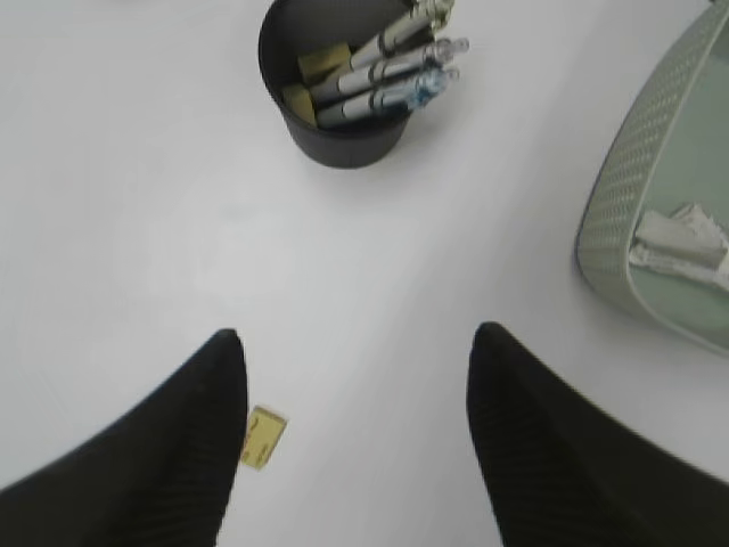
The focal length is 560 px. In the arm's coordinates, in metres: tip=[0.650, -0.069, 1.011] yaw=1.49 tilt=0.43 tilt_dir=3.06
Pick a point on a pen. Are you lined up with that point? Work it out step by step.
Pen: pixel (439, 51)
Going straight down, the gripper lands at: (354, 292)
Error right in the picture ≈ 0.036 m
Error up in the picture ≈ 0.112 m
Picture right, in the arm's axes = (cos(yaw), sin(yaw)) = (cos(1.49), sin(1.49)) = (0.081, 0.997)
Picture up, in the arm's axes = (-sin(yaw), cos(yaw)) = (-0.997, 0.081)
Move = error right * picture right + error up * picture up = 0.036 * (0.081, 0.997) + 0.112 * (-0.997, 0.081) = (-0.109, 0.045) m
Goal = tip + move = (0.650, -0.069) + (-0.109, 0.045) = (0.541, -0.024) m
Distance to move = sqrt((-0.109)^2 + 0.045^2) = 0.118 m
Lined up (within 0.02 m)? 0.118 >= 0.02, so no
